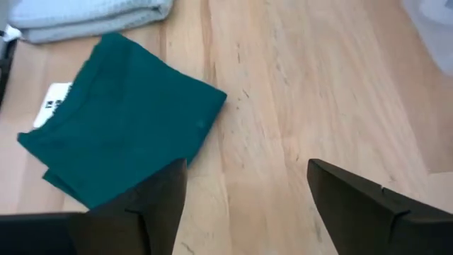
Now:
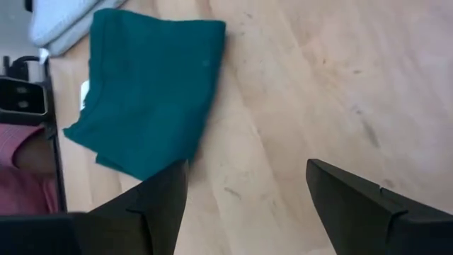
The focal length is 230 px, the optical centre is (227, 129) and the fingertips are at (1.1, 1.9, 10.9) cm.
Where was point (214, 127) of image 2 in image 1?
[190, 181]
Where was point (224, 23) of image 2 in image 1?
[225, 94]
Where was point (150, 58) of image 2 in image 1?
[147, 98]
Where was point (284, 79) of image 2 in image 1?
[262, 161]
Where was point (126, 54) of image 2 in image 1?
[123, 83]
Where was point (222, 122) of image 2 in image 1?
[197, 179]
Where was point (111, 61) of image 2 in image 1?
[104, 84]
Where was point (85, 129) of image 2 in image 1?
[45, 141]
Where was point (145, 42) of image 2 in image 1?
[147, 81]
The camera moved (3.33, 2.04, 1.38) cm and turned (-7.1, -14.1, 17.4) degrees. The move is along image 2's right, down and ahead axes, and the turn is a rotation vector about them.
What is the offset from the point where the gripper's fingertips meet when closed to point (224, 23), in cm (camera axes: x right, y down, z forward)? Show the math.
Match in image 1: (225, 94)
Lens distortion: small
Without the rotation = (225, 94) rotated by (7.1, 14.1, -17.4) degrees = (267, 57)
Shift in x = 267 − 224 = 43 px
Pixels from centre = 267 − 227 = 40 px
Depth = (focal length × move right − pixels from centre × move ahead) ÷ shift = (230 × 3.33 − 40 × 1.38) ÷ 43 = (765.9 − 55.2) ÷ 43 = 710.7 ÷ 43 = 16.5 cm
Right of the camera = (x − centre x) × depth ÷ focal length = (224 − 227) × 16.5 ÷ 230 = -0.2 cm
Down from the camera = (y − centre y) × depth ÷ focal length = (23 − 129) × 16.5 ÷ 230 = -7.6 cm
From the fingertips = (right, down, depth) − fingertips = (-0.2, -7.6, 16.5) − (1.1, 1.9, 10.9) = (-1.3, -9.5, 5.6) cm
Between the fingers? no
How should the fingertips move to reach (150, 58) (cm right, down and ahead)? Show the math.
Match in image 1: (147, 98)
Lens distortion: small
Without the rotation = (147, 98) rotated by (7.1, 14.1, -17.4) degrees = (195, 88)
Shift in x = 195 − 150 = 45 px
Pixels from centre = 195 − 227 = -32 px
Depth = (focal length × move right − pixels from centre × move ahead) ÷ shift = (230 × 3.33 − (-32) × 1.38) ÷ 45 = (765.9 − (-44.16)) ÷ 45 = 810.06 ÷ 45 = 18.0 cm
Right of the camera = (x − centre x) × depth ÷ focal length = (150 − 227) × 18.0 ÷ 230 = -6.0 cm
Down from the camera = (y − centre y) × depth ÷ focal length = (58 − 129) × 18.0 ÷ 230 = -5.6 cm
From the fingertips = (right, down, depth) − fingertips = (-6.0, -5.6, 18.0) − (1.1, 1.9, 10.9) = (-7.1, -7.5, 7.1) cm
Between the fingers? no
